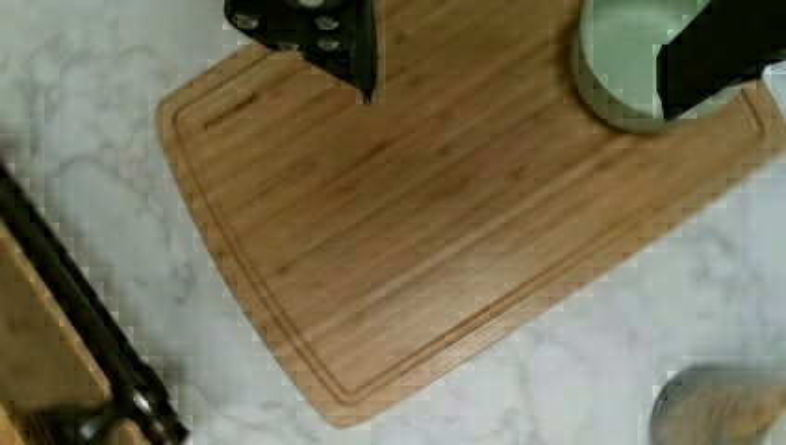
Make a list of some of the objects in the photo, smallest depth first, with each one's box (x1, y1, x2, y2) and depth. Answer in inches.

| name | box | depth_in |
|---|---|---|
| wooden cutting board | [0, 221, 146, 445] | 14.7 |
| wooden cutting board | [158, 0, 784, 426] | 16.9 |
| light green bowl | [573, 0, 740, 134] | 17.6 |

